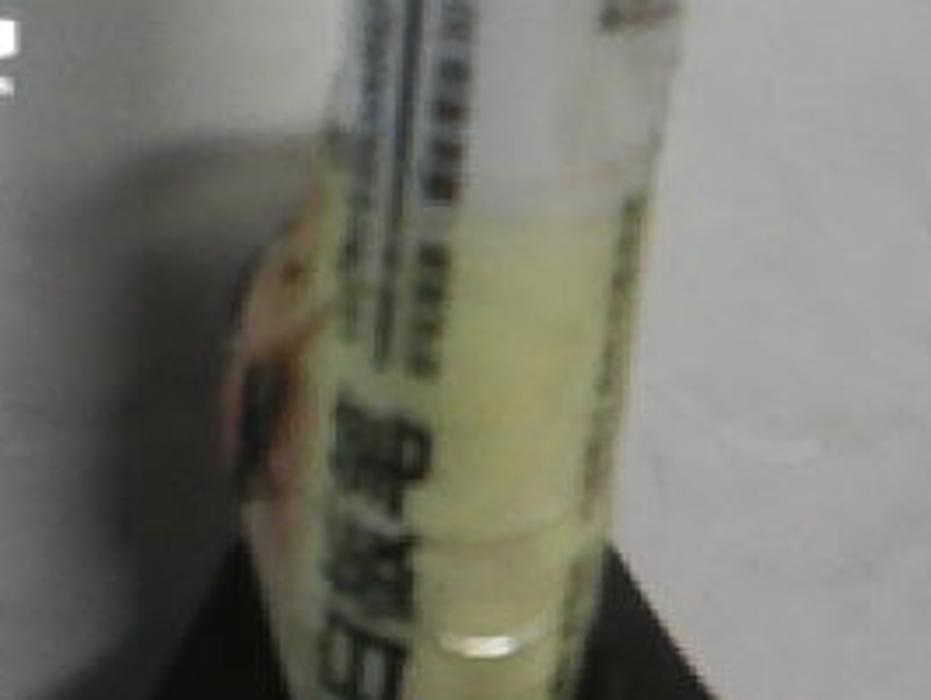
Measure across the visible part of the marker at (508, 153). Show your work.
Actual size ≈ 1.5 cm
Endpoints: (330, 127), (652, 174)
Apparent size = √((652 − 330)² + (174 − 127)²) = 325 px
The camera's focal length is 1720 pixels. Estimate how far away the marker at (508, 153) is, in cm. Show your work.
Depth = focal length × actual size ÷ apparent size = 1720 × 1.5 ÷ 325 = 7.9 cm
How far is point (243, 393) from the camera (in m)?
0.094
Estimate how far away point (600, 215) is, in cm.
7.7
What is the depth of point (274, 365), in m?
0.091
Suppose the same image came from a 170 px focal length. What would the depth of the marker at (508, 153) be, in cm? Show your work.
Depth = focal length × actual size ÷ apparent size = 170 × 1.5 ÷ 325 = 0.8 cm
